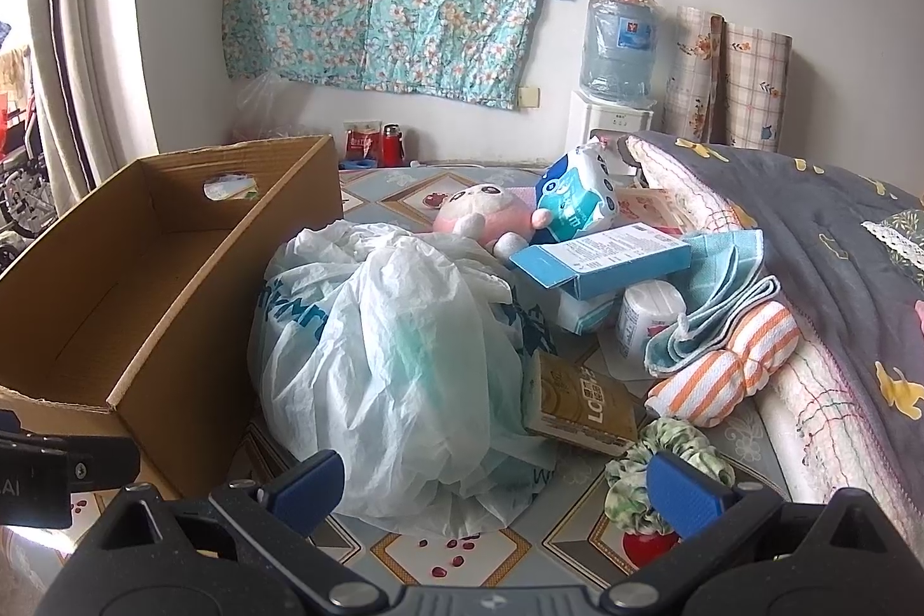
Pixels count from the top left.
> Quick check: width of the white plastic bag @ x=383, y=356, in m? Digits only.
0.160
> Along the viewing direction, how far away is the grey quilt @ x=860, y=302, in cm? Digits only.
38.5
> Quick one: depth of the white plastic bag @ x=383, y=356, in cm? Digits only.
24.2
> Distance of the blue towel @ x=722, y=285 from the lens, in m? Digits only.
0.334
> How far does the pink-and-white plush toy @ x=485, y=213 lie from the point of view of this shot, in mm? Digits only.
412
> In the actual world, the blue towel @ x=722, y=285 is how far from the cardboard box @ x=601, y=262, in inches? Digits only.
3.8
